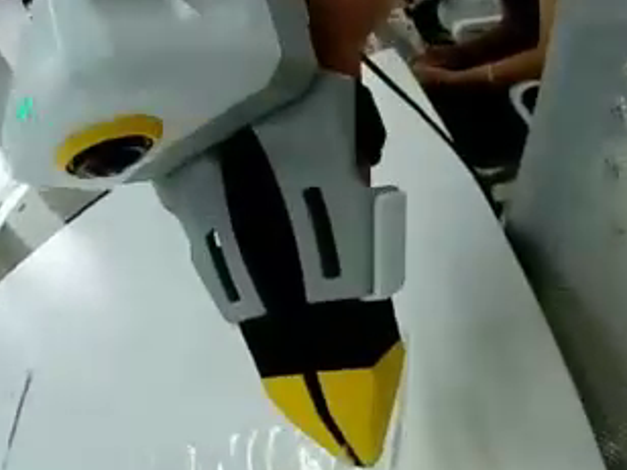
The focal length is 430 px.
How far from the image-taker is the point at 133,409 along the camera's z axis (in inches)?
12.44

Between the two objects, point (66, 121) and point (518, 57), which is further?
point (518, 57)

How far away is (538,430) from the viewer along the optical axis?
16.7 centimetres

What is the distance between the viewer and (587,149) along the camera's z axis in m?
0.185

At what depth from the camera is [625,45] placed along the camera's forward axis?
0.146 m

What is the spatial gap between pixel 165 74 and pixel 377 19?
0.080 m

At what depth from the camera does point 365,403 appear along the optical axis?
0.131 metres

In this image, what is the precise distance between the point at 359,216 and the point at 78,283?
0.596 m

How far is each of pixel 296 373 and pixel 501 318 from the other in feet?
0.446

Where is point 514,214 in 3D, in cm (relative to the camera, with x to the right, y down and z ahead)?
(13.5, -1.8, 27.3)

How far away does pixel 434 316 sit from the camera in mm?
246

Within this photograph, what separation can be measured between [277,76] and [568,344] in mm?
207

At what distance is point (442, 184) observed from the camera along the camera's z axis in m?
0.338

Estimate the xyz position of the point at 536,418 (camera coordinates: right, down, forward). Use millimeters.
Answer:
(105, 85, 171)

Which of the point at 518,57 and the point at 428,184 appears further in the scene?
the point at 518,57

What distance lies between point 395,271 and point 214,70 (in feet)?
0.243

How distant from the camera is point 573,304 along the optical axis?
8.02 inches

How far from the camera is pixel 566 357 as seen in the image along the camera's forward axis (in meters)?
0.204

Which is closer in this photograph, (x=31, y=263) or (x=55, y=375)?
(x=55, y=375)

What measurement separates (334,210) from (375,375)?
0.052m

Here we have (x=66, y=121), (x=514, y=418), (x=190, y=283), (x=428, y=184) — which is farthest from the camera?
(x=190, y=283)

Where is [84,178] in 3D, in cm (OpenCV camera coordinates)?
(-6.0, -1.7, 10.1)

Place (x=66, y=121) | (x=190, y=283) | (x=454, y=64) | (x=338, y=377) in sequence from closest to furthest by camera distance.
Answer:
(x=66, y=121), (x=338, y=377), (x=190, y=283), (x=454, y=64)
